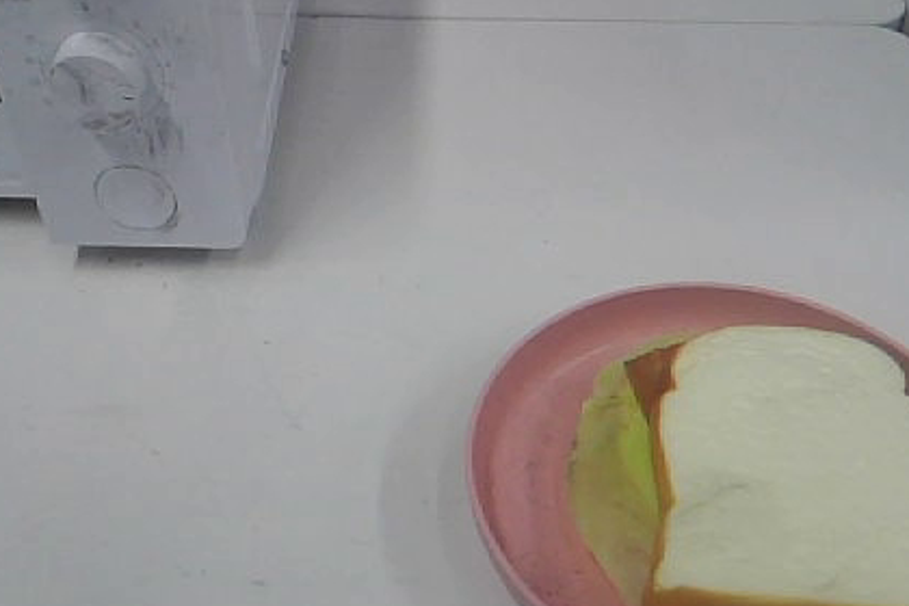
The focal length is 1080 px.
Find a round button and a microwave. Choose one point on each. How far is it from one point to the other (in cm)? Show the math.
Round button: pixel (135, 195), depth ≈ 49.7 cm
Microwave: pixel (100, 91), depth ≈ 43.7 cm
Offset in the image plane ≈ 2.8 cm
Depth offset = 49.7 − 43.7 = 6.0 cm
Straight-line distance = √(offset in the image plane² + depth offset²) = √(2.8² + 6.0²) = 6.6 cm
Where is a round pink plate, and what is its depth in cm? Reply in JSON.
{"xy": [537, 386], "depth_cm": 46.7}
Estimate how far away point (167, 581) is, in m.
0.419
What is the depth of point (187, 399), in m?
0.481
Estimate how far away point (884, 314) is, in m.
0.527
